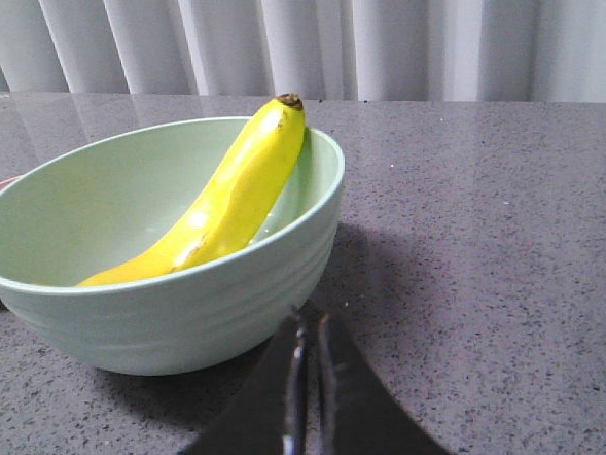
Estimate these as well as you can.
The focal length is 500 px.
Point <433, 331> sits 0.281 metres from the camera.
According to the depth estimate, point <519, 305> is 0.292 metres from the camera.
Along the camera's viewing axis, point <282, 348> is 0.095 metres out.
